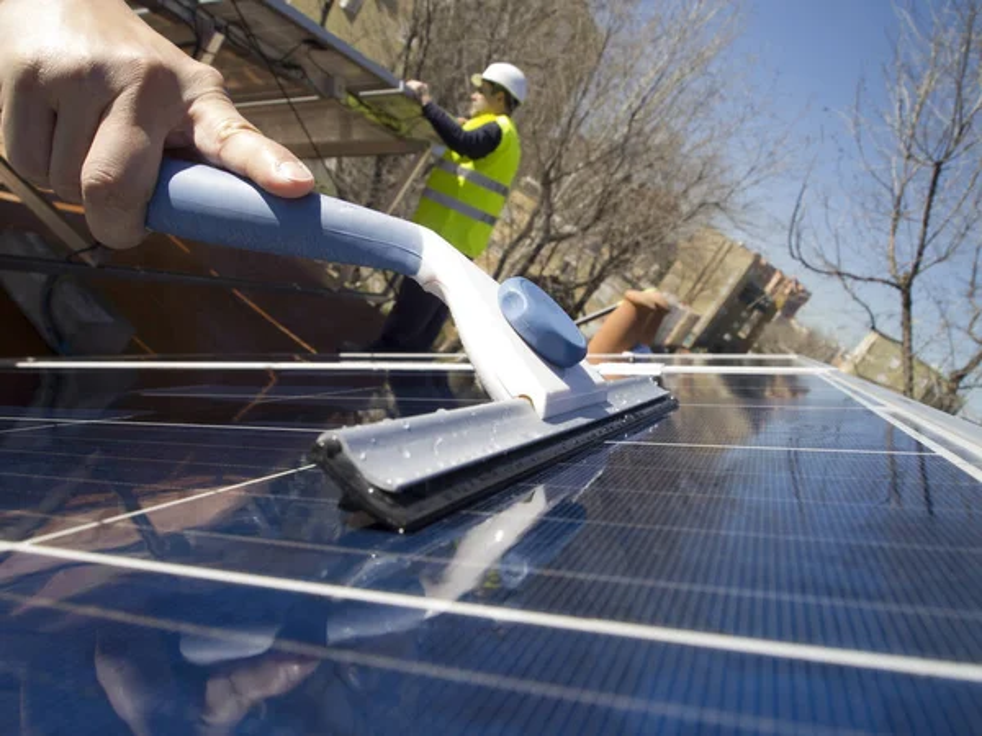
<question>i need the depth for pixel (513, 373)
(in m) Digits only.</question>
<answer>0.674</answer>
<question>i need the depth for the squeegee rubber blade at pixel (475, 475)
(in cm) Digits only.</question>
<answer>56.3</answer>
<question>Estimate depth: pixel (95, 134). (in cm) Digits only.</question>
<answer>72.1</answer>
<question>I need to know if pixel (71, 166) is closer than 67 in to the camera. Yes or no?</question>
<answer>Yes</answer>
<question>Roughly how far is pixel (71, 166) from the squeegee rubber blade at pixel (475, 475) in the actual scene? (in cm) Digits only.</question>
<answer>38.5</answer>
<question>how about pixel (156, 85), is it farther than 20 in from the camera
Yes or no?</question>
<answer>Yes</answer>
